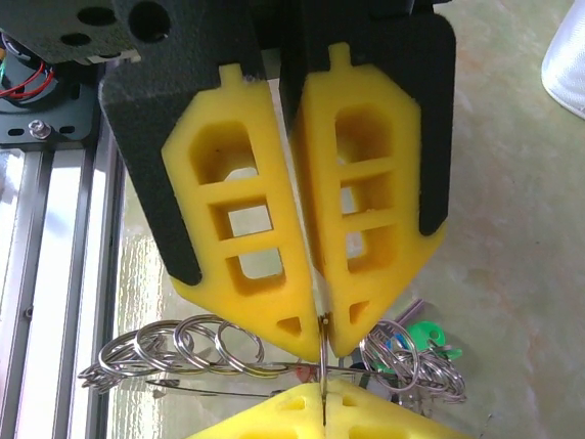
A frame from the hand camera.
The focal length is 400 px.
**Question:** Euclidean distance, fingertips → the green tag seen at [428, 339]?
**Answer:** 0.175 m

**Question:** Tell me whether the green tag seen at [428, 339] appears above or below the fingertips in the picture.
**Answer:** above

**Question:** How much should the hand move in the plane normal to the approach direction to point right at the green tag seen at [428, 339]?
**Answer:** right: 0.069 m, down: 0.087 m

